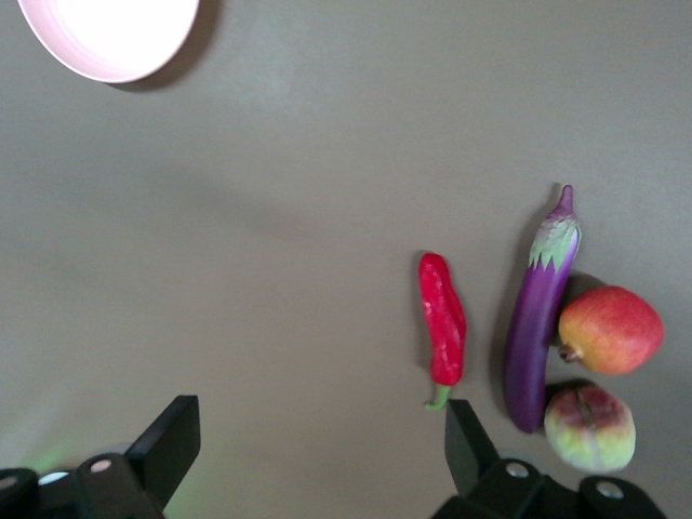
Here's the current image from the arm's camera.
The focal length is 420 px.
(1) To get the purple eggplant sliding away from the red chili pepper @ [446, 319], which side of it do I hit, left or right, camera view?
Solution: left
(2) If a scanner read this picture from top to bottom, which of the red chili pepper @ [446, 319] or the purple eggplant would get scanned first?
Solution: the purple eggplant
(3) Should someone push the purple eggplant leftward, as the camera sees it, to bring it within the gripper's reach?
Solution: yes
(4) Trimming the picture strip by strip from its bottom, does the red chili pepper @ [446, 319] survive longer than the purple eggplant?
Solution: no
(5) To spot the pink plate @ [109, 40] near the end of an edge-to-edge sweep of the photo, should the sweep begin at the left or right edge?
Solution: right
